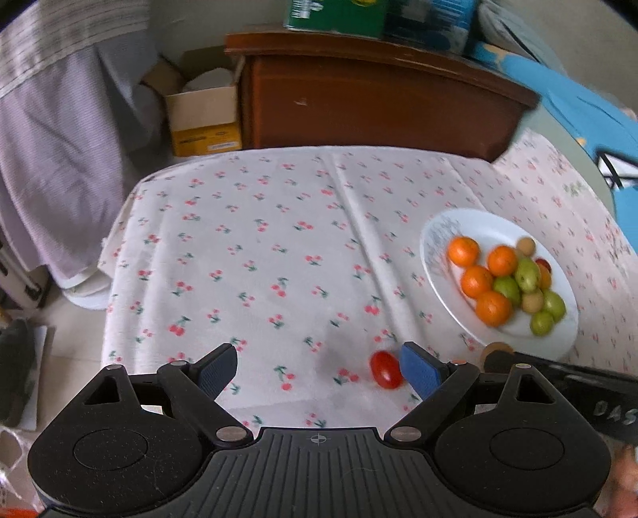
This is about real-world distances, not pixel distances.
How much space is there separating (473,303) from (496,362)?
98 mm

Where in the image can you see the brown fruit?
(496, 347)

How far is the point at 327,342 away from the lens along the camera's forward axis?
0.692ft

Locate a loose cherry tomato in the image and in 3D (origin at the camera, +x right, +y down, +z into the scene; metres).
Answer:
(385, 369), at (0.044, 0.063, 0.188)

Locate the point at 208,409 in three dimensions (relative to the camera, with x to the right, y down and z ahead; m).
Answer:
(-0.029, 0.035, 0.067)

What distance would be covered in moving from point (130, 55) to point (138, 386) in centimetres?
51.7

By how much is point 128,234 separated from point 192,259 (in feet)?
0.293

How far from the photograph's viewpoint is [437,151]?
42.3 cm

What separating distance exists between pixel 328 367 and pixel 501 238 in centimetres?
25.9

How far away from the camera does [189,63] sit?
53.9cm

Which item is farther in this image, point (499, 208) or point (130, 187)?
point (130, 187)

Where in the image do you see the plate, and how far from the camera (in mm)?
(438, 235), 282 mm

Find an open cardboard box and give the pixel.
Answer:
(203, 116)

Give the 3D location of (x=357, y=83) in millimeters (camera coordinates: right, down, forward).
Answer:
(48, -245, 320)

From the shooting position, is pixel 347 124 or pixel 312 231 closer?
pixel 312 231

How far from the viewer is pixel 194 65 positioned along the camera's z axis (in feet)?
1.790

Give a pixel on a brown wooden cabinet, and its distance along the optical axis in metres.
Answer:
(371, 99), 0.342 metres

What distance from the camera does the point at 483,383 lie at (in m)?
0.082

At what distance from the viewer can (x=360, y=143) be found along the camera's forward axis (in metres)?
0.397

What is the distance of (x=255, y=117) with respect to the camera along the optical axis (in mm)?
343

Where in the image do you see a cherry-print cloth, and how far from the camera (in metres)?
(280, 247), 0.267 metres

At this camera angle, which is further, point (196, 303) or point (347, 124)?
point (347, 124)

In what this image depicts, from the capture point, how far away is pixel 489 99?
1.132ft
